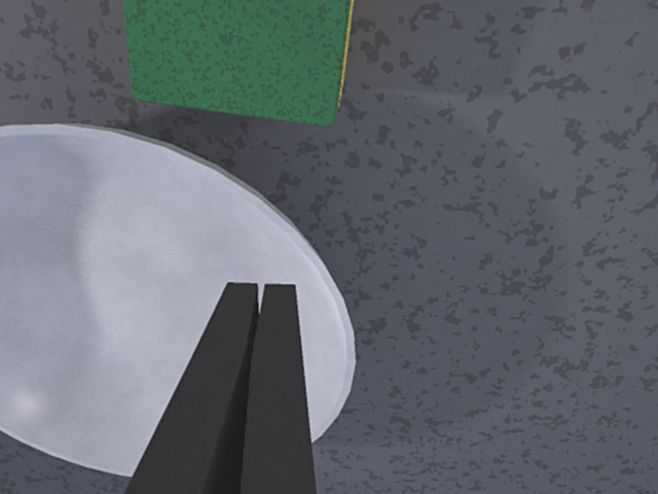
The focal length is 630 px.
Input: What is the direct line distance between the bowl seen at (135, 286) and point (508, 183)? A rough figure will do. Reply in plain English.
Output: Approximately 163 millimetres.
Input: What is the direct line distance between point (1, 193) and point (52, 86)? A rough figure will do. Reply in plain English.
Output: Approximately 46 millimetres.
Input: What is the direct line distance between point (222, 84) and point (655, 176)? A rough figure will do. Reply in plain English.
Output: Approximately 155 millimetres.
